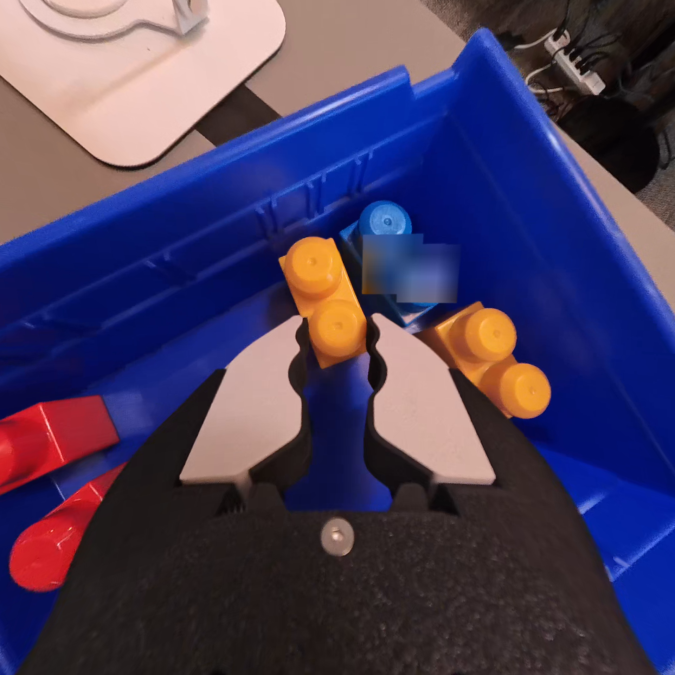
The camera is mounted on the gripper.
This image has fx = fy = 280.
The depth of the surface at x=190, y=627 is 4 cm.
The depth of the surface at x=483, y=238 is 14 cm.
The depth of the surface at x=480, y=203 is 13 cm.
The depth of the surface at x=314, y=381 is 18 cm.
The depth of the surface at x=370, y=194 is 15 cm.
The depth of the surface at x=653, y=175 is 97 cm.
